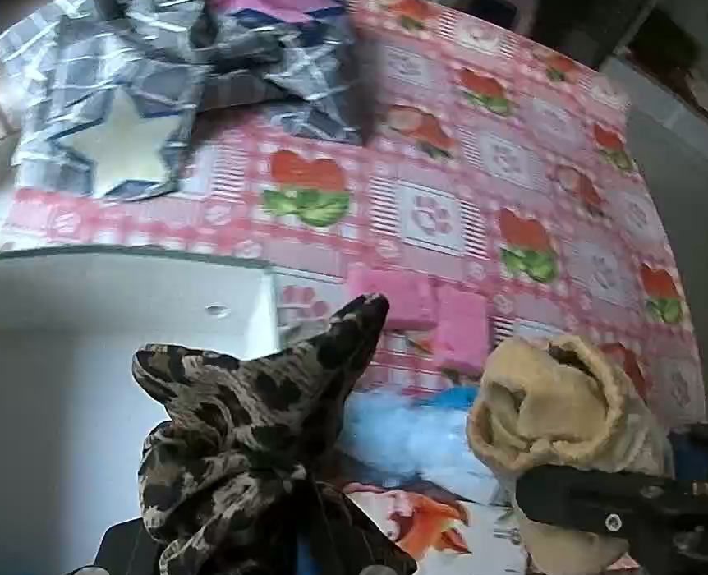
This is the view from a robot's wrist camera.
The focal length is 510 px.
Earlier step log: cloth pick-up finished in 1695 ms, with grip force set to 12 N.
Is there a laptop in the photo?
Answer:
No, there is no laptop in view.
whats closer to the camera the crumpled leopard-print cloth located at [245, 438] or the spot at pixel [426, 23]
Answer in JSON.
Answer:
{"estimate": "crumpled leopard-print cloth located at [245, 438]"}
quick check: the spot at pixel [231, 189] or the spot at pixel [556, 16] closer to cam? Answer in JSON.
Answer:
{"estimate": "spot at pixel [231, 189]"}
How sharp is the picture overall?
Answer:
Somewhat soft and blurry
Estimate depth: the spot at pixel [84, 177]. [centimeters] Answer in JSON.
Answer:
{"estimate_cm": 37.3}
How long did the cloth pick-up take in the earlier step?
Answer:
The cloth pick-up took 1695 ms.
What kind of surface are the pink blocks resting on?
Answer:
They are on a table covered with a pink and white patterned cloth.
